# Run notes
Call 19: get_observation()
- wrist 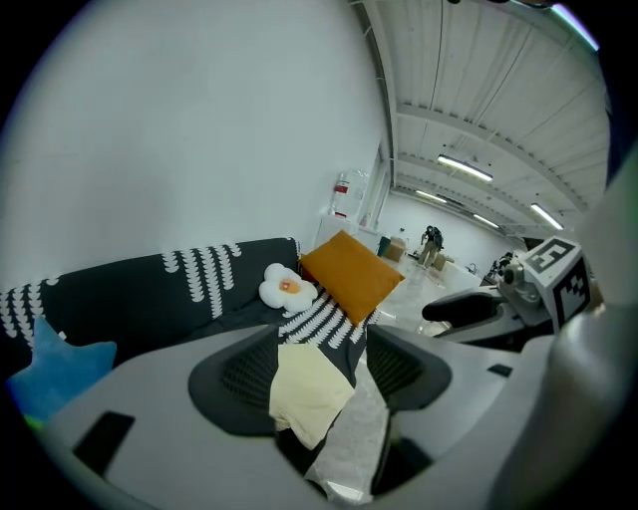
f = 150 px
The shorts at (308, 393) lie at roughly 35 cm from the camera.
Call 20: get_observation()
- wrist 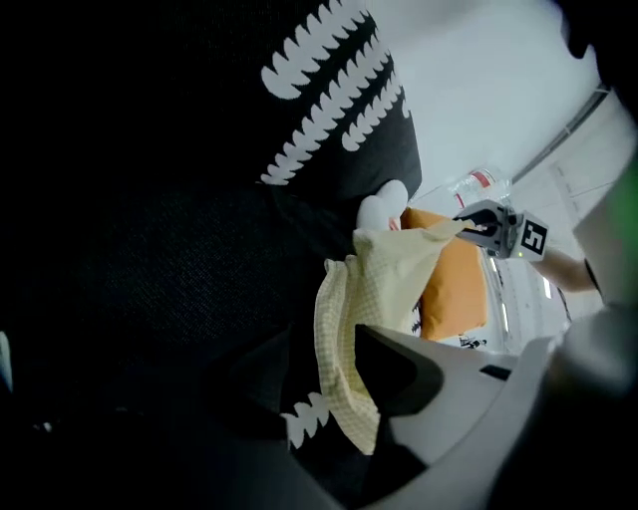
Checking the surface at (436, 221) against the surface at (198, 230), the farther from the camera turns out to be the surface at (436, 221).
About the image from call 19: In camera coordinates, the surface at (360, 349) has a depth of 61 cm.
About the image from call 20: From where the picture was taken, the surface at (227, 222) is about 14 cm away.
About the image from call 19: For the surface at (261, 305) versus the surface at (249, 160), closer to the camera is the surface at (249, 160).
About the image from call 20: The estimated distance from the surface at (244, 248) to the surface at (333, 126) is 19 cm.
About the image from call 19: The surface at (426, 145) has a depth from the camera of 231 cm.
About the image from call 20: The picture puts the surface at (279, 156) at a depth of 17 cm.
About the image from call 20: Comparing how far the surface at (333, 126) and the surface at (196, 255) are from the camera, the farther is the surface at (333, 126).
